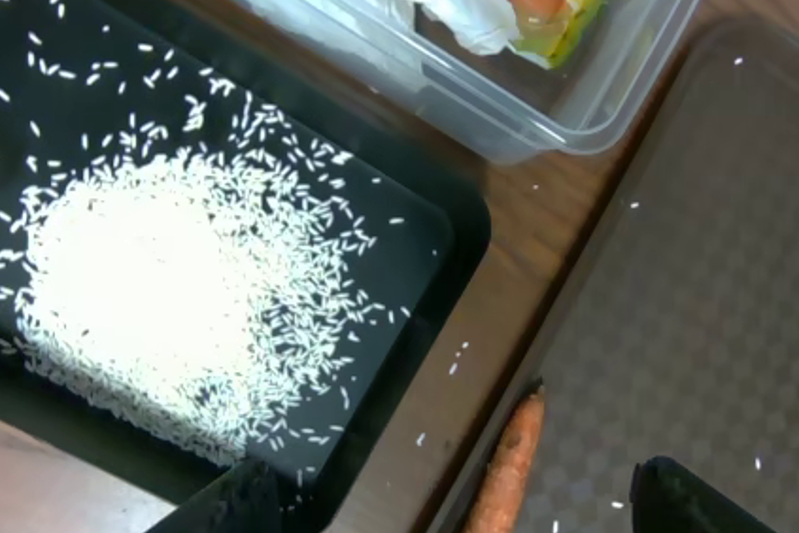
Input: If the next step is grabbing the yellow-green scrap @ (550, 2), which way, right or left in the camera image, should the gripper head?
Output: Right
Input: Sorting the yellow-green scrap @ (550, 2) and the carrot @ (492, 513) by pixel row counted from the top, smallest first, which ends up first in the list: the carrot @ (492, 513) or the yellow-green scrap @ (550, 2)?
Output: The yellow-green scrap
